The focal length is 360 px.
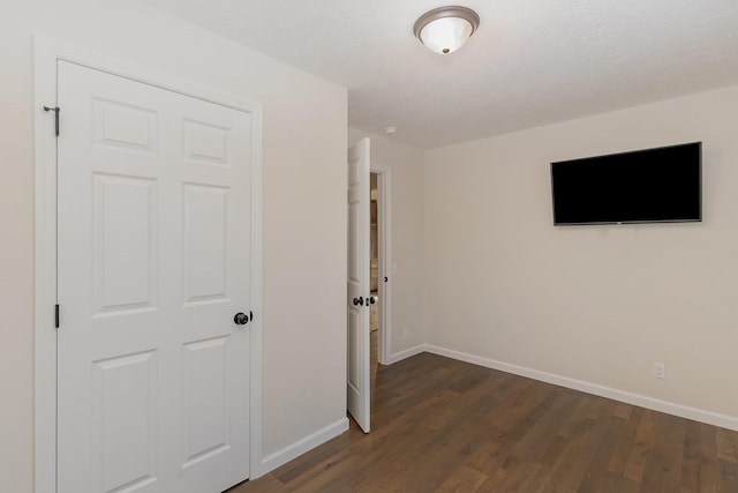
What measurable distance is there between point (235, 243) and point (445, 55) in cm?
162

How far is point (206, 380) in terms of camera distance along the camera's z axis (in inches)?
73.4

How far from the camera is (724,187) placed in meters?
2.56

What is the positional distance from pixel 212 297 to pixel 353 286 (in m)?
1.11

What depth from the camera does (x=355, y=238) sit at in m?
2.70

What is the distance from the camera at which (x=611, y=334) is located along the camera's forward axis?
121 inches

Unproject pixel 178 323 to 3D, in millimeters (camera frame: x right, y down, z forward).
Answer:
(-946, 383, 1762)

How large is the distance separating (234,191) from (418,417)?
7.05ft

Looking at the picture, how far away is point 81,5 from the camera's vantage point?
1.49 meters

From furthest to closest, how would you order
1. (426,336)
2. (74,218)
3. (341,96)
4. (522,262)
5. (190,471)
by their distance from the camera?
(426,336) > (522,262) > (341,96) > (190,471) > (74,218)

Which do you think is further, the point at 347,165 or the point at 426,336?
the point at 426,336

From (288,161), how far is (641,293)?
9.76 feet

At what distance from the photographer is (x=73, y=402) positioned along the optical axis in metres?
1.48

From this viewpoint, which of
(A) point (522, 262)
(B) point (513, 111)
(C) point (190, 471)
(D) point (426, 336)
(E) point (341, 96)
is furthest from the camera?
(D) point (426, 336)

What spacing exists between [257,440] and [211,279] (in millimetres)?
978

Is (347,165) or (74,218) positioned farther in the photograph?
(347,165)

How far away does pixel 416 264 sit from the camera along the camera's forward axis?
427 centimetres

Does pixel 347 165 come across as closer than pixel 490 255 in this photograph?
Yes

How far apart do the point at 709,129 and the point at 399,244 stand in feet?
8.91

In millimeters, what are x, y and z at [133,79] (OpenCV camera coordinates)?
(-1062, -753, 1602)

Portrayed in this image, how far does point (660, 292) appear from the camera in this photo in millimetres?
2838

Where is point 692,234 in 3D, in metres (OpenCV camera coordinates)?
(2.45, -0.09, 2.69)

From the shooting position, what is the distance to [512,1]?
161 centimetres
